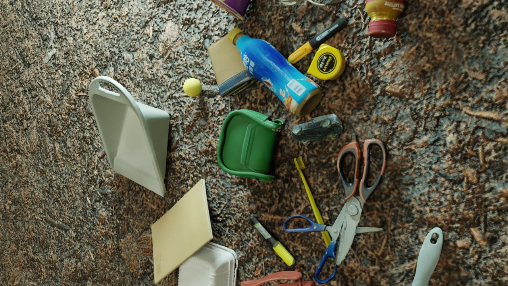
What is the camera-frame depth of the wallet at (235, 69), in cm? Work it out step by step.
Edge pixels: (212, 44), (241, 91)
True size across the line of sight ≈ 11.2 cm
Size in pixels = √((241 - 212)² + (91 - 44)²) = 55 px
Focal length ≈ 360 px
Distance = focal length · true size / size in pixels = 360 · 11.2 / 55 = 73.3 cm
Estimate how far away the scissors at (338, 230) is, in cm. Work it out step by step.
Edge pixels: (316, 270), (382, 229)
True size across the line of sight ≈ 13.3 cm
Size in pixels = √((382 - 316)² + (270 - 229)²) = 78 px
Distance = focal length · true size / size in pixels = 360 · 13.3 / 78 = 61.4 cm
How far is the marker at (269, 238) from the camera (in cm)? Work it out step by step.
Edge pixels: (251, 217), (293, 264)
True size across the line of sight ≈ 12.3 cm
Size in pixels = √((293 - 251)² + (264 - 217)²) = 63 px
Distance = focal length · true size / size in pixels = 360 · 12.3 / 63 = 70.3 cm
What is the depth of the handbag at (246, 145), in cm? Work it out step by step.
Edge pixels: (256, 111), (243, 177)
True size across the line of sight ≈ 12.8 cm
Size in pixels = √((256 - 243)² + (177 - 111)²) = 67 px
Distance = focal length · true size / size in pixels = 360 · 12.8 / 67 = 68.8 cm
